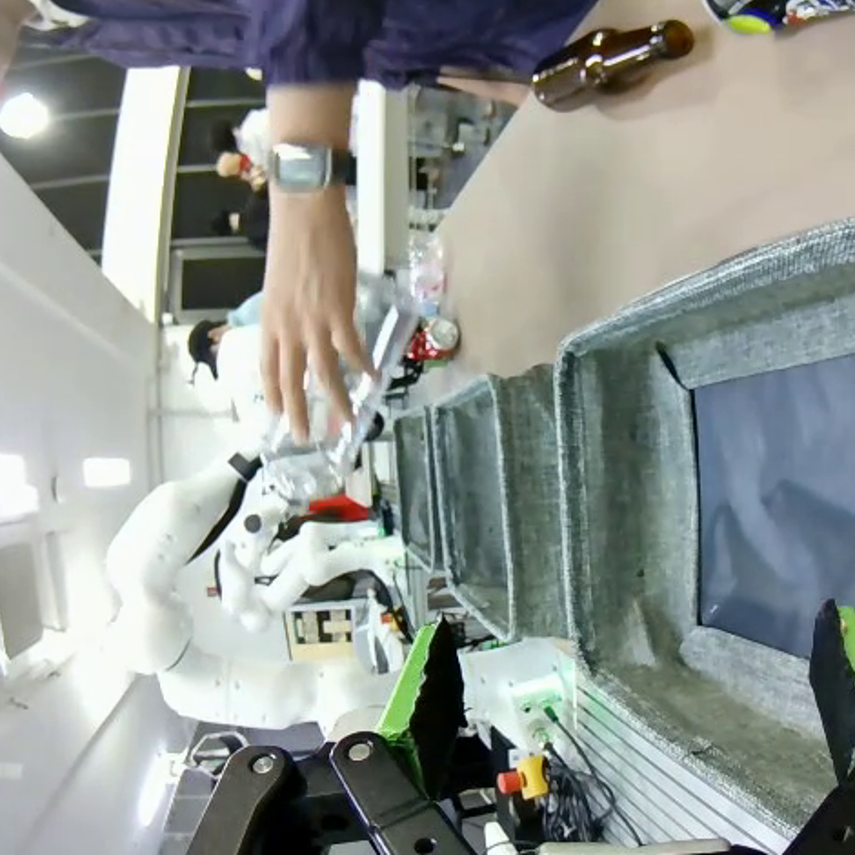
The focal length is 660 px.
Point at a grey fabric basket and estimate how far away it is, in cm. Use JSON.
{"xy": [523, 572], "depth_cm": 49.7}
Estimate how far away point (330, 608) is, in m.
3.12
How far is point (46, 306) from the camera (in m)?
3.15
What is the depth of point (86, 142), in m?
4.68
